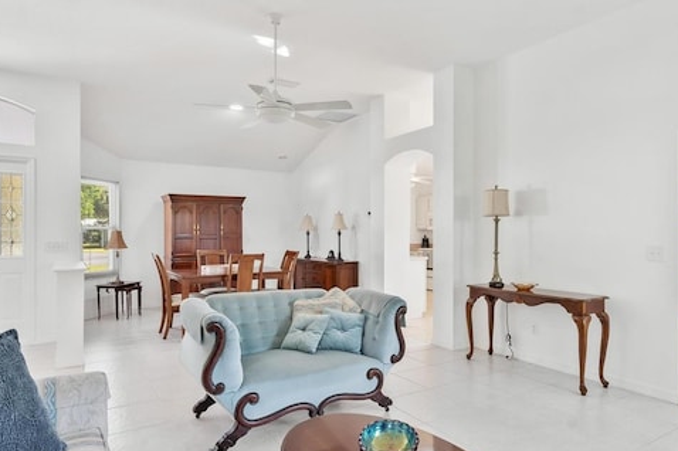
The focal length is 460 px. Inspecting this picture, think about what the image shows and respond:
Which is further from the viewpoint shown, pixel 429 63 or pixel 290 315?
pixel 429 63

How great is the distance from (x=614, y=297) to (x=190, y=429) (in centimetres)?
357

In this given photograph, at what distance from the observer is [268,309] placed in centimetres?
348

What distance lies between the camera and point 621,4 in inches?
144

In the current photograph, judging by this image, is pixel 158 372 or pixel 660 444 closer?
pixel 660 444

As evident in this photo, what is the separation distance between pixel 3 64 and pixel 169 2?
8.70 ft

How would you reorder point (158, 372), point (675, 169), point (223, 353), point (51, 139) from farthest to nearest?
point (51, 139)
point (158, 372)
point (675, 169)
point (223, 353)

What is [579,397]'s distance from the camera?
11.8 ft

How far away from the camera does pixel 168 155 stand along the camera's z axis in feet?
26.4

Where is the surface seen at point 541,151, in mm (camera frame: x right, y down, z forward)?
(2035, -749, 4507)

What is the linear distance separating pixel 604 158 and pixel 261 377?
11.2ft

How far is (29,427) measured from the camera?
169cm

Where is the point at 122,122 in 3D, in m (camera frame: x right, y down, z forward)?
(-3.24, -1.54, 6.93)

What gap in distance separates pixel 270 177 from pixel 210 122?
2.19 meters

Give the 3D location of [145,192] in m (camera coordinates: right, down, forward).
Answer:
(-3.39, -0.59, 8.09)

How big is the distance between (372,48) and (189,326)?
320 cm

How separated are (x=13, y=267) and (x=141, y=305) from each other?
8.43 ft

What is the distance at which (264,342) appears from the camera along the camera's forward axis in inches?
133

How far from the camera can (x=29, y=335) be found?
531 centimetres

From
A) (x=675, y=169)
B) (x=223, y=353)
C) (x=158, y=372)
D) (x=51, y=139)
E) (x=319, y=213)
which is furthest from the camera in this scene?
(x=319, y=213)

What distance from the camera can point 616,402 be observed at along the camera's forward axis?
3498mm

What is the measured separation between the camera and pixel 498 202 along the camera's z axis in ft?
14.7

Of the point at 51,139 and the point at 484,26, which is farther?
the point at 51,139
